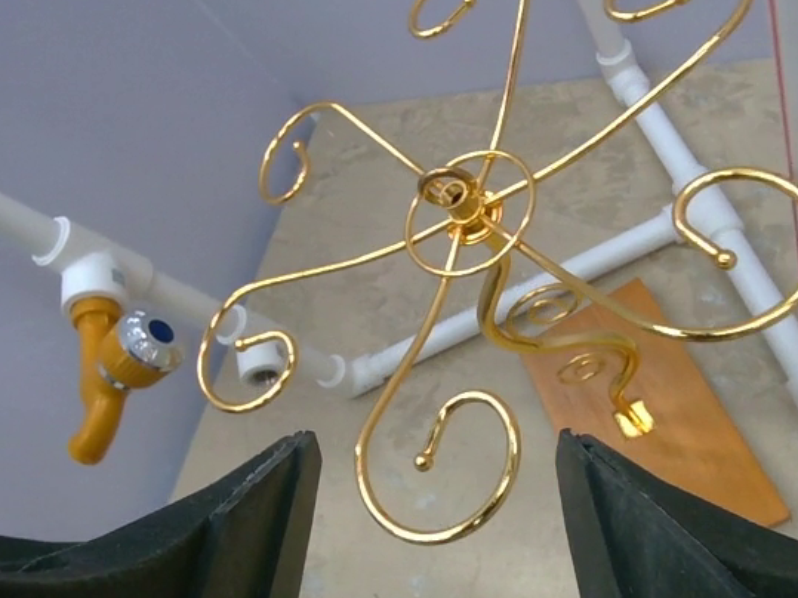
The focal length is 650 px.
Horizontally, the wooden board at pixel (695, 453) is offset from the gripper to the right.
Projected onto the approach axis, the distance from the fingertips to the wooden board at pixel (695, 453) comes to 160 mm.
